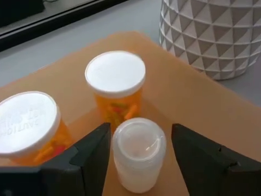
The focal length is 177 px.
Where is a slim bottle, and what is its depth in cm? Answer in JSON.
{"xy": [137, 163], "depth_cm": 9.7}
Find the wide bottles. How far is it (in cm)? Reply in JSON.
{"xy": [19, 122], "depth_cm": 10.5}
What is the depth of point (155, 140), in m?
0.102
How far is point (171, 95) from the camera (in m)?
0.199
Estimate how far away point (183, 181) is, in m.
0.142
